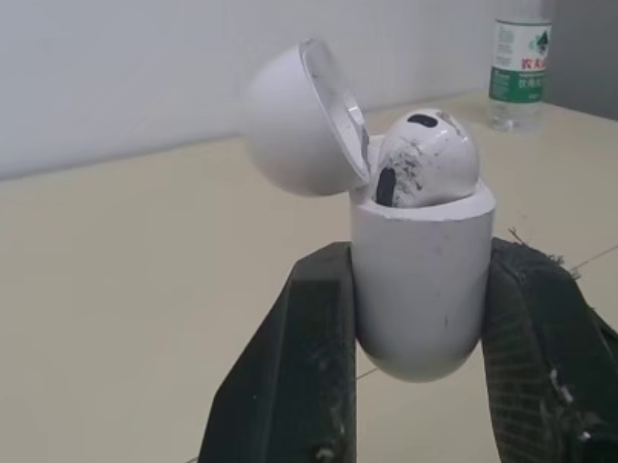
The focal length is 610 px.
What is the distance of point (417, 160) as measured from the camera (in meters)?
0.078

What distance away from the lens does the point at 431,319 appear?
0.081 meters

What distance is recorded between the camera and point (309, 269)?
8.3cm

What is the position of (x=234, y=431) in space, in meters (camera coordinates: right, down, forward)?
(-0.008, 0.021, 0.064)

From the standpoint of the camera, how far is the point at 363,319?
0.086 metres

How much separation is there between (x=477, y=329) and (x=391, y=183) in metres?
0.025

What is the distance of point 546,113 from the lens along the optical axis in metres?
0.780

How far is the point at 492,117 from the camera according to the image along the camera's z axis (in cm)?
70.6

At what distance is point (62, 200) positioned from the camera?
0.518 metres

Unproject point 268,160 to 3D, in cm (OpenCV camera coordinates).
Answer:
(-0.5, -0.9, 7.9)

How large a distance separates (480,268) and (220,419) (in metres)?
0.039

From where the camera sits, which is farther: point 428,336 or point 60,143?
point 60,143

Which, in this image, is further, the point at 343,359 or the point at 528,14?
the point at 528,14

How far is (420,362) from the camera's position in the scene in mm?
84

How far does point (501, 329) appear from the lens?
0.078 metres

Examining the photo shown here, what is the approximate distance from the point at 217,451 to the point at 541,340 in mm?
36

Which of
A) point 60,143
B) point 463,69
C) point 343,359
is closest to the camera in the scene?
point 343,359

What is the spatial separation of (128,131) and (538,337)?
1.971 feet

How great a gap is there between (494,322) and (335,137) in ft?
0.109

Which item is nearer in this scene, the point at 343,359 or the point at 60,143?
the point at 343,359

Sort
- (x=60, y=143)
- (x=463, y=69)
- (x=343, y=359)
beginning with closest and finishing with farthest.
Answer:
1. (x=343, y=359)
2. (x=60, y=143)
3. (x=463, y=69)

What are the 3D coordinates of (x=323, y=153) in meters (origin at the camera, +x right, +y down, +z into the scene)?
(0.002, -0.010, 0.076)

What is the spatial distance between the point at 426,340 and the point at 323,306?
17 mm
